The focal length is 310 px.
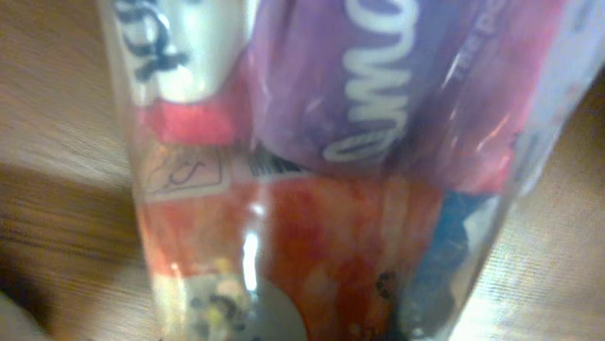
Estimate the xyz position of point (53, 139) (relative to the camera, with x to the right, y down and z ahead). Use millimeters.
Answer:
(-98, -13, 119)

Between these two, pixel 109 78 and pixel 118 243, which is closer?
pixel 109 78

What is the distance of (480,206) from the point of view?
12.4 cm

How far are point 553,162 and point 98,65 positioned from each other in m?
0.17

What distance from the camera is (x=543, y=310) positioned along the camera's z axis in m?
0.14

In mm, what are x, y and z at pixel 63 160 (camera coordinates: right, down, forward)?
(-96, -5, 122)

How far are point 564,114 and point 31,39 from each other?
190 mm

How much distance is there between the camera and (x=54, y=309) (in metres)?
0.15

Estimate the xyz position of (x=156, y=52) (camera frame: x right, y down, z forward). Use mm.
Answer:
(-51, -41, 105)

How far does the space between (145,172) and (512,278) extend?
0.16m

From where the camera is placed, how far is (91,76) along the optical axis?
0.360 ft

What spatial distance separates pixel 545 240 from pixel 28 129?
214mm

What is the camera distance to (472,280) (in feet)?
0.45

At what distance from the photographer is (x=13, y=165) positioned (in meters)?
0.12

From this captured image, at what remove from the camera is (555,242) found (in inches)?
5.05

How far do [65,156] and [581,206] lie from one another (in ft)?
0.68

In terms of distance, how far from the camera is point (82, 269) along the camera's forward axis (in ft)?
0.46

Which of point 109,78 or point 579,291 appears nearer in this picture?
point 109,78

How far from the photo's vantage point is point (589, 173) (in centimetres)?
11.7

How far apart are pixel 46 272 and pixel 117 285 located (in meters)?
0.03

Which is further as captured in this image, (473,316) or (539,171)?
(473,316)
